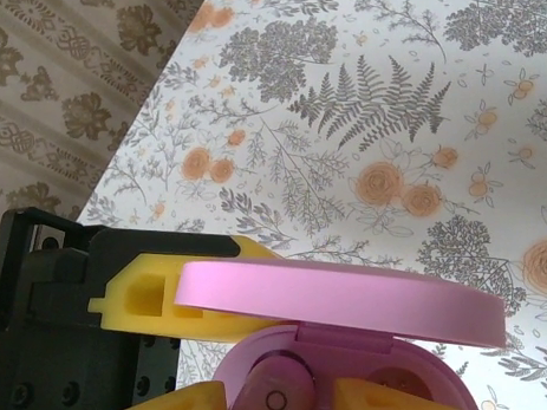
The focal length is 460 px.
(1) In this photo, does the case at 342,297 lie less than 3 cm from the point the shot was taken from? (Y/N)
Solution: N
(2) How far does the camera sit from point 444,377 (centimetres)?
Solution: approximately 9.0 cm
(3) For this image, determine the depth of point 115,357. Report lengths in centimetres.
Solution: approximately 14.0 cm
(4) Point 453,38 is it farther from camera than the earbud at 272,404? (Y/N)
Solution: Y
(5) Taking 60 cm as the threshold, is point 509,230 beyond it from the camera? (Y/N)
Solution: N
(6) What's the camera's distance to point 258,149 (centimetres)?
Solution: approximately 48.1 cm
